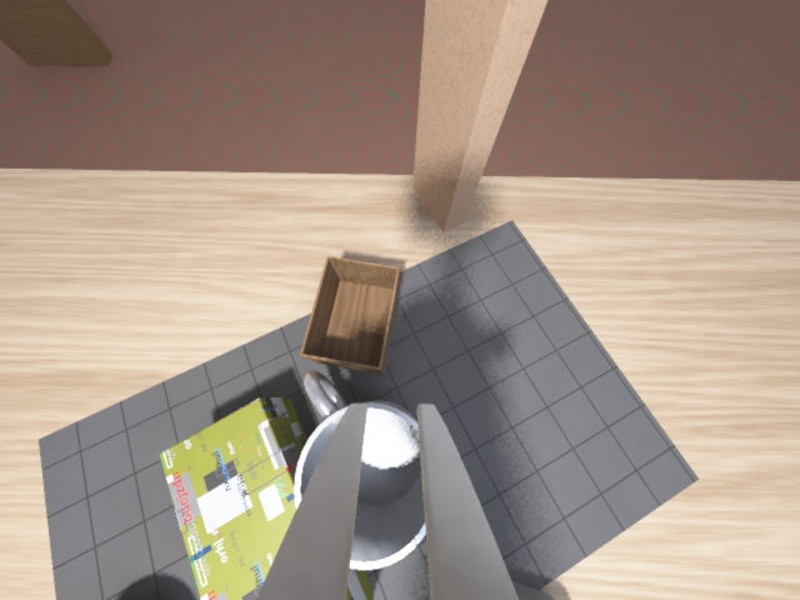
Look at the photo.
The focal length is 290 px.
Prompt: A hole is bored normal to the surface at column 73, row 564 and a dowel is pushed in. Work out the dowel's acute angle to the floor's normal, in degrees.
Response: 0

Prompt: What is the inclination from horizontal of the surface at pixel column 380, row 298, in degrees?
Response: 0

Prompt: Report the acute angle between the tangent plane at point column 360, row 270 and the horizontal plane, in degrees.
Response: 90

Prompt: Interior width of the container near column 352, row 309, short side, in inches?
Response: 2

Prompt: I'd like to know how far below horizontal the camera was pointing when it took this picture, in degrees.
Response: 72

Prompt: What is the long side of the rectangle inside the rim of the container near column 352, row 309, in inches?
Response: 3

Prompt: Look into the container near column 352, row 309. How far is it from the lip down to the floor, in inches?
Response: 2

